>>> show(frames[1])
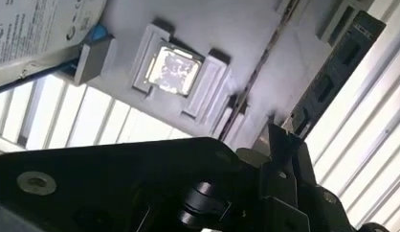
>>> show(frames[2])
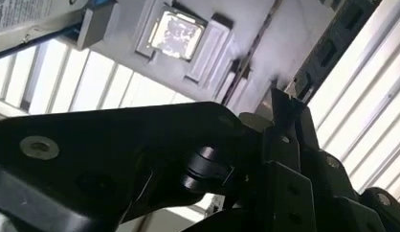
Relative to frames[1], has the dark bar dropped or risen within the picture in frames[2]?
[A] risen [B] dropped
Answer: [A] risen
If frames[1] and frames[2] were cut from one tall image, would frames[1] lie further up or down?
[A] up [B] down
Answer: [A] up
